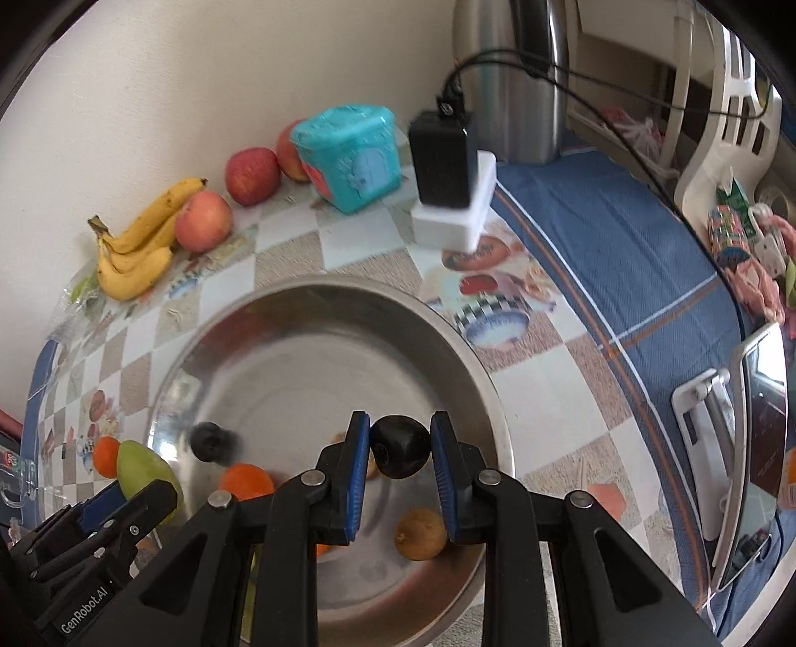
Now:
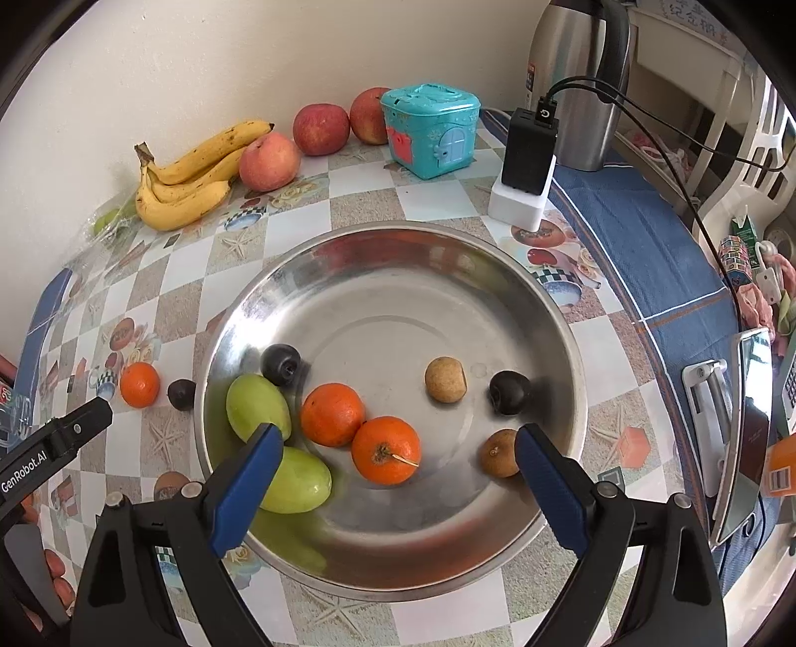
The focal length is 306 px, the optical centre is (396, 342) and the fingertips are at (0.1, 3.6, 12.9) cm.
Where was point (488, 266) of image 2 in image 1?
[394, 312]
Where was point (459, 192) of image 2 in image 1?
[386, 221]
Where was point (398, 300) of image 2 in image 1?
[311, 363]
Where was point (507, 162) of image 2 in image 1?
[419, 178]
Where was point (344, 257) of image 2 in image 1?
[255, 325]
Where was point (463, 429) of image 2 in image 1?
[378, 506]
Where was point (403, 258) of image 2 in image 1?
[313, 315]
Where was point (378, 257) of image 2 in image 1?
[287, 319]
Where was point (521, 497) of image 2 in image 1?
[450, 569]
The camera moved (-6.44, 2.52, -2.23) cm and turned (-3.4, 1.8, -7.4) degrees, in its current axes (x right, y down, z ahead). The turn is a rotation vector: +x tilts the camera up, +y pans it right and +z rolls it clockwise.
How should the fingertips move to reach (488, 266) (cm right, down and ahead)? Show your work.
Match in image 1: (394, 312)
Lens distortion: small
With the camera's turn undone = (394, 312) rotated by (3.4, -1.8, 7.4) degrees = (389, 293)
Disparity in x = 389 - 488 = -99 px
Pixels from centre = 389 - 396 = -7 px
Depth = (focal length * move right - pixels from centre * move ahead) / disparity = (306 * (-6.44) - (-7) * (-2.23)) / (-99) = (-1970.64 - 15.61) / (-99) = -1986.25 / (-99) = 20.1 cm
Right of the camera ~ 6.4 cm
Down from the camera ~ -5.3 cm
Offset = (right, down, depth) - fingertips = (6.4, -5.3, 20.1) - (0.1, 3.6, 12.9) = (6.3, -8.9, 7.2) cm
Would the fingertips close on that exact spot? no
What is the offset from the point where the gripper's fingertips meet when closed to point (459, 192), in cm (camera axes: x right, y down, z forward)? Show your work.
Match in image 1: (386, 221)
Lens distortion: too large to triangulate
Depth by eye ~ 26.9 cm
Right of the camera ~ 6.2 cm
Down from the camera ~ -14.6 cm
Offset = (right, down, depth) - fingertips = (6.2, -14.6, 26.9) - (0.1, 3.6, 12.9) = (6.1, -18.2, 14.0) cm
Would the fingertips close on that exact spot? no
